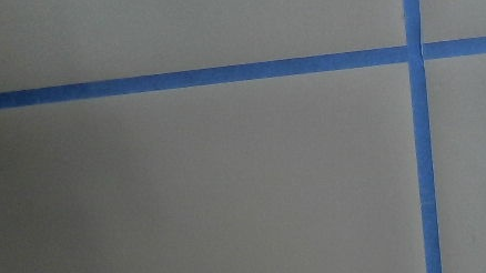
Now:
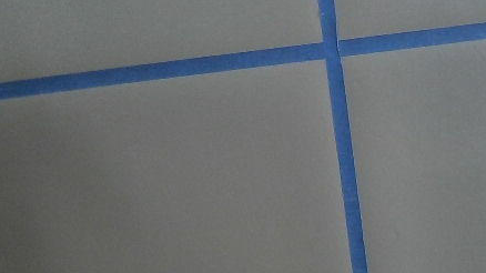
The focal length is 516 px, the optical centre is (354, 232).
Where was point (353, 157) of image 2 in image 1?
[432, 160]
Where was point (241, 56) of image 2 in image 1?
[324, 58]
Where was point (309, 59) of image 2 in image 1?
[391, 62]
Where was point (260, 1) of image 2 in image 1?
[345, 4]
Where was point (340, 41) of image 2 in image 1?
[423, 44]
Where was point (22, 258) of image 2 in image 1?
[106, 251]
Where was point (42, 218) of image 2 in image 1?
[127, 213]
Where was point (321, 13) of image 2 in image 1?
[405, 16]
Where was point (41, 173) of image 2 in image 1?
[127, 170]
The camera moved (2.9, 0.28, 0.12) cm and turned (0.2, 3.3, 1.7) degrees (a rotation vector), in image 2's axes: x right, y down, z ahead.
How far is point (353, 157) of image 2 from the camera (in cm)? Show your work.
Match in image 1: (432, 160)
Lens distortion: small
With the camera's turn undone = (432, 160) rotated by (-0.2, -3.3, -1.7) degrees = (400, 160)
Shift in x = 400 - 353 = 47 px
Pixels from centre = 400 - 354 = 46 px
Depth = (focal length * move right - pixels from centre * move ahead) / shift = (516 * 2.9 - 46 * 0.12) / 47 = (1496.4 - 5.52) / 47 = 1490.88 / 47 = 31.7 cm
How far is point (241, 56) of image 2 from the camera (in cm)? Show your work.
Match in image 1: (324, 58)
Lens distortion: small
With the camera's turn undone = (324, 58) rotated by (-0.2, -3.3, -1.7) degrees = (289, 60)
Shift in x = 289 - 241 = 48 px
Pixels from centre = 289 - 354 = -65 px
Depth = (focal length * move right - pixels from centre * move ahead) / shift = (516 * 2.9 - (-65) * 0.12) / 48 = (1496.4 - (-7.8)) / 48 = 1504.2 / 48 = 31.3 cm
